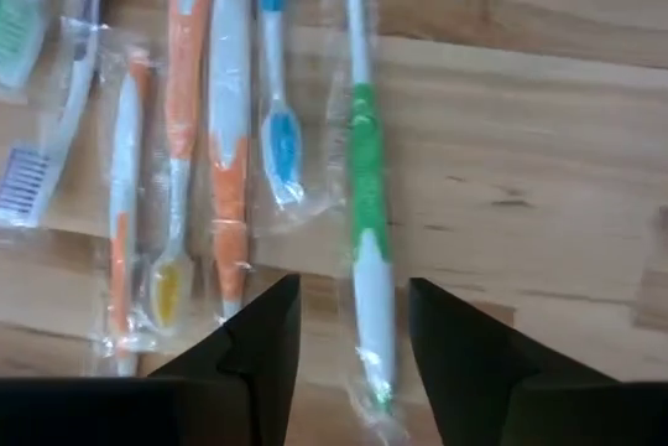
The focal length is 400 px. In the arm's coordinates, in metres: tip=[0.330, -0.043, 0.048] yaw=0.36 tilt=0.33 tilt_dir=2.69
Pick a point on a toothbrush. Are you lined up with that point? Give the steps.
Toothbrush: pixel (230, 47)
Going straight down, the gripper lands at: (379, 269)
Error right in the picture ≈ -0.052 m
Error up in the picture ≈ 0.078 m
Picture right, in the arm's axes = (cos(yaw), sin(yaw)) = (cos(0.36), sin(0.36)) = (0.936, 0.352)
Picture up, in the arm's axes = (-sin(yaw), cos(yaw)) = (-0.352, 0.936)
Move = error right * picture right + error up * picture up = -0.052 * (0.936, 0.352) + 0.078 * (-0.352, 0.936) = (-0.076, 0.055) m
Goal = tip + move = (0.330, -0.043) + (-0.076, 0.055) = (0.254, 0.012) m
Distance to move = sqrt((-0.076)^2 + 0.055^2) = 0.094 m
Lined up (within 0.02 m)? 0.094 >= 0.02, so no
